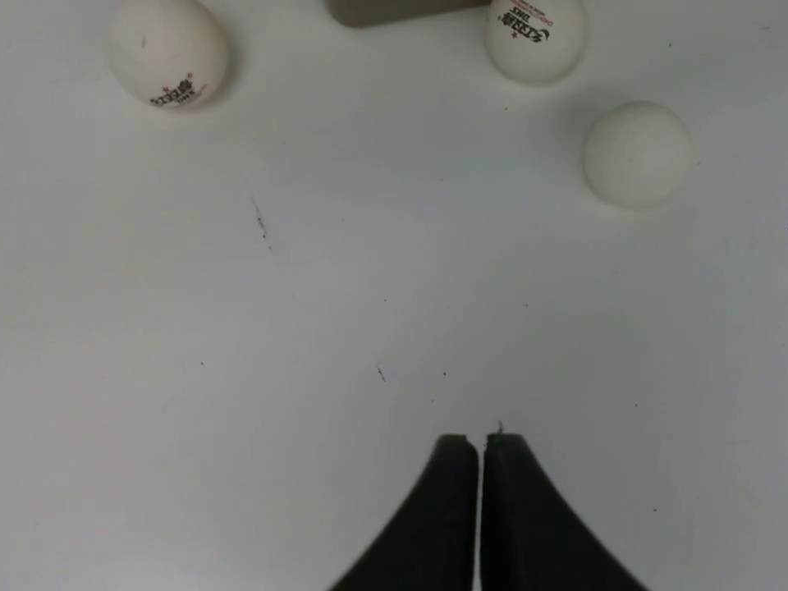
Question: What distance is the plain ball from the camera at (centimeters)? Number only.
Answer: 27.4

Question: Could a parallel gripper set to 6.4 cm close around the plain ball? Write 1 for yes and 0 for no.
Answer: 1

